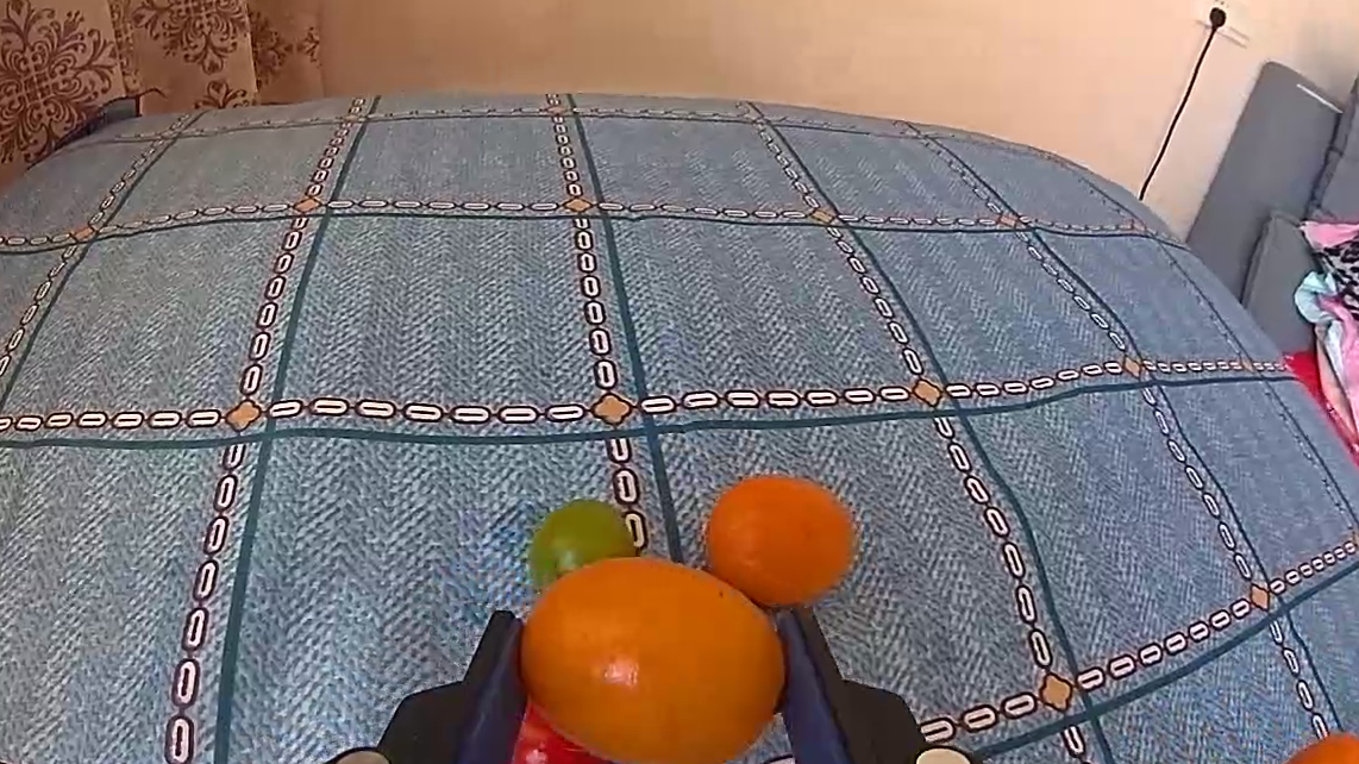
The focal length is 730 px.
1. Please work out how wide the smooth orange at x=649, y=663 is. Report lengths in millimeters. No need to be exact.
Maybe 42mm.
2. Let me know the depth of the blue checked cloth at x=206, y=448. Report lengths in millimeters. No need to be exact.
210mm, roughly.
3. So how far away from us is the green fruit at x=583, y=534 in this picture (millimeters)? No need to be exact.
Roughly 189mm.
